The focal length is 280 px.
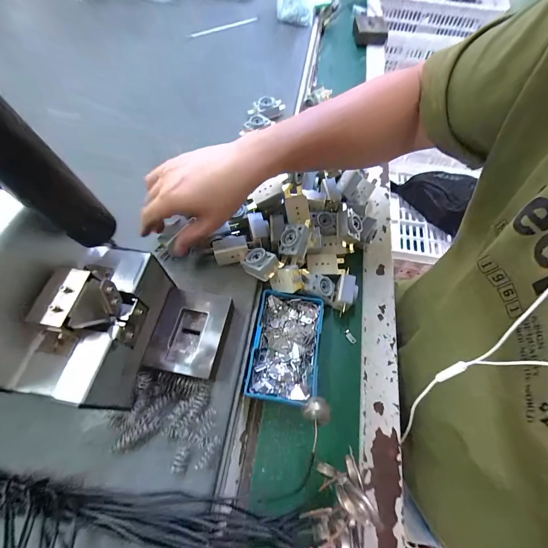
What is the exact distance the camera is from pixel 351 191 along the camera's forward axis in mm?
388

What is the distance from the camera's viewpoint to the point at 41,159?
162 millimetres

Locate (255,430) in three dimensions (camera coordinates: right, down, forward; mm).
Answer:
(-19, 158, 280)

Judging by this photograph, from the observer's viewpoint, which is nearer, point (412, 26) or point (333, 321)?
point (333, 321)

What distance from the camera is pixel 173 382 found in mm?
260

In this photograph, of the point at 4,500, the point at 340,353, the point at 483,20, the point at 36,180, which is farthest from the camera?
the point at 483,20

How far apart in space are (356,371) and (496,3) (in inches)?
66.40

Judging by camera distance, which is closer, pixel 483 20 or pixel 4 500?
pixel 4 500

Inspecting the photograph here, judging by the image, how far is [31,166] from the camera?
161mm

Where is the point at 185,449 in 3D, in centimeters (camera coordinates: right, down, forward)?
(-7.6, 15.1, 23.8)

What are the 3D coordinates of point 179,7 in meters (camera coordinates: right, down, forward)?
(-0.216, -0.612, 0.639)

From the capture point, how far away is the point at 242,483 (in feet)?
0.852

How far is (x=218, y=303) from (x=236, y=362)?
6.4 cm

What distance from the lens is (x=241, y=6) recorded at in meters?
0.660

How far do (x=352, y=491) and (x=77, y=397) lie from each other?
8.07 inches

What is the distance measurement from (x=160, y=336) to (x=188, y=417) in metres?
0.077

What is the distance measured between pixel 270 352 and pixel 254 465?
107 mm

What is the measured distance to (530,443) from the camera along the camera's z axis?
7.49 inches

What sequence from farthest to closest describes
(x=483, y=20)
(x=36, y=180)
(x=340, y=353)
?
1. (x=483, y=20)
2. (x=340, y=353)
3. (x=36, y=180)

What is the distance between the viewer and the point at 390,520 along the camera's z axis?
0.246m

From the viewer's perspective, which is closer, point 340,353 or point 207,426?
point 207,426

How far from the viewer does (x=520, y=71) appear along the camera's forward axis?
209 millimetres

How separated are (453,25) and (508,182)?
4.665 ft
